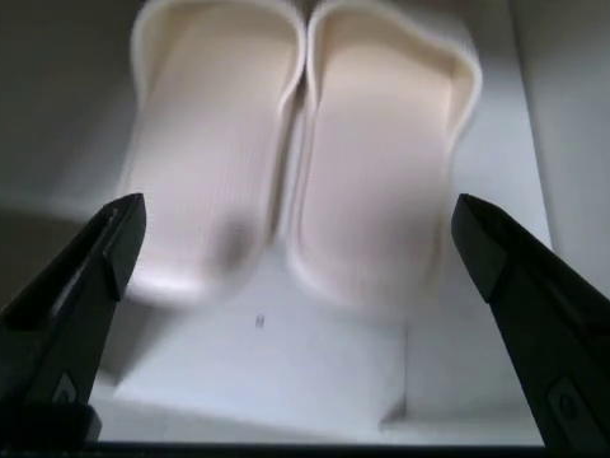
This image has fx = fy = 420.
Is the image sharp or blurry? The image is rather blurry, with soft edges and little fine detail.
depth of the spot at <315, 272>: 164 mm
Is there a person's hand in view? No, there isn't one.
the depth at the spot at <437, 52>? 204 mm
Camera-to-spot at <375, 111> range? 198 mm
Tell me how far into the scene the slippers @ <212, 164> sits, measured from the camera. 176 mm
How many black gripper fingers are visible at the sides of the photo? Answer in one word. Two
